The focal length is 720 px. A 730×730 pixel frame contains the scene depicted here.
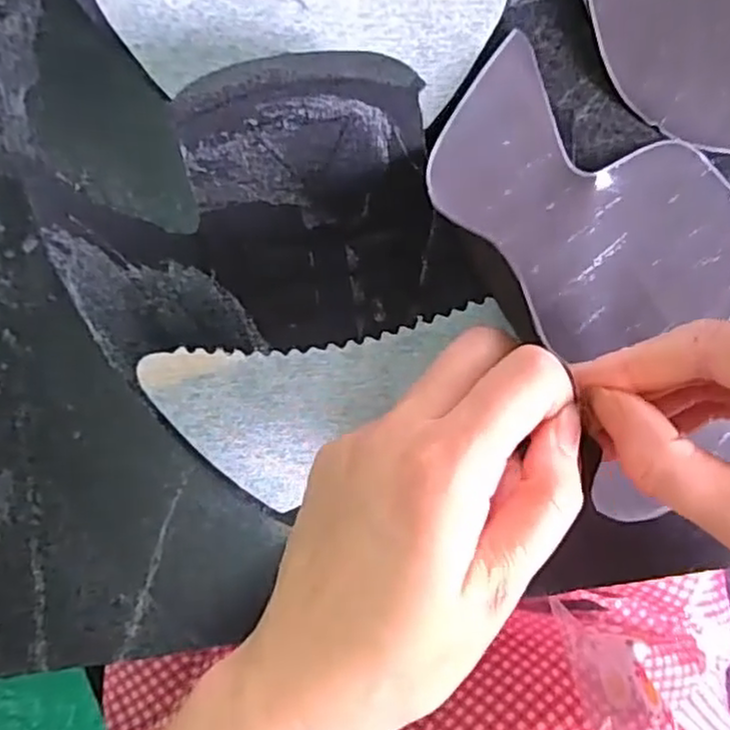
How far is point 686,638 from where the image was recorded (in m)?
0.393

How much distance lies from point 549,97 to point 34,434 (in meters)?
0.238

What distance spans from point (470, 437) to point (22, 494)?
0.620ft

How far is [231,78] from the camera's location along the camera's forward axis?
0.247 m

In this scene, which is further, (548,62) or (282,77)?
(548,62)

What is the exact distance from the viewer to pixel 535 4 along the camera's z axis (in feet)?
0.918

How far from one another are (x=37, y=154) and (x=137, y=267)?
0.191 feet

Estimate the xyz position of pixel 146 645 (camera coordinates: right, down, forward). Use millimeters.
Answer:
(-82, 109, 291)

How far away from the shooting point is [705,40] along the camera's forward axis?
10.66 inches

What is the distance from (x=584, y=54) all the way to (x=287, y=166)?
0.418 feet

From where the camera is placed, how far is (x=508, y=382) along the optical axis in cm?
19.9

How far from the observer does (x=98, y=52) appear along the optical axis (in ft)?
0.933

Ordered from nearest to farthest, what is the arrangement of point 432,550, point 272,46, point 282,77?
point 432,550 → point 282,77 → point 272,46

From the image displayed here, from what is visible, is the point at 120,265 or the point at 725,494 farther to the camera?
the point at 120,265

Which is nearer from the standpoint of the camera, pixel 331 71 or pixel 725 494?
pixel 725 494

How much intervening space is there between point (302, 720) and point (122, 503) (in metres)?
0.134

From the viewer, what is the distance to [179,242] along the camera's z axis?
279 millimetres

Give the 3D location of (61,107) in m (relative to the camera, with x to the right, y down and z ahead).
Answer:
(-0.112, -0.097, 0.289)

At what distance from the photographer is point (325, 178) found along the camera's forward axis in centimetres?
26.9

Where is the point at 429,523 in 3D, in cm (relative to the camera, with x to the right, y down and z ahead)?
(1.8, 4.1, 18.6)

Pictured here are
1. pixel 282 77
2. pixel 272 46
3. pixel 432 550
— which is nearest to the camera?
pixel 432 550

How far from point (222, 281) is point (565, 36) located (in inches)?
6.55

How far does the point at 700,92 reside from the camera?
27.2 centimetres
